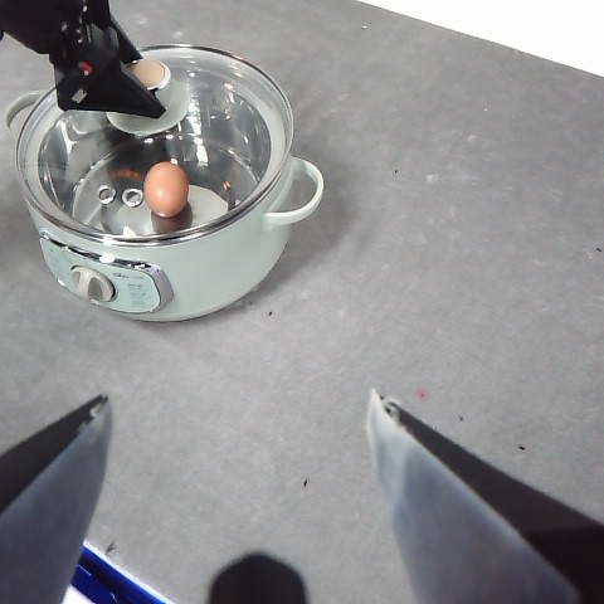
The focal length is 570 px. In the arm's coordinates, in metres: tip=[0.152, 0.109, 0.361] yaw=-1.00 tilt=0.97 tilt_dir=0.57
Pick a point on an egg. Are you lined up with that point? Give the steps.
Egg: pixel (167, 189)
Spot straight below the gripper: (242, 600)
Error right in the image ≈ -0.074 m
Error up in the image ≈ 0.320 m
Image right, in the arm's axes = (cos(yaw), sin(yaw)) = (cos(-1.00), sin(-1.00)) = (0.540, -0.841)
Image up, in the arm's axes = (-sin(yaw), cos(yaw)) = (0.841, 0.540)
Move = error right · image right + error up · image up = -0.074 · (0.540, -0.841) + 0.320 · (0.841, 0.540) = (0.229, 0.235) m
New position = tip + move = (0.152, 0.109) + (0.229, 0.235) = (0.381, 0.344) m
Length of the move = √(0.229² + 0.235²) = 0.328 m
Lined up (within 0.02 m)? 0.328 ≥ 0.02, so no
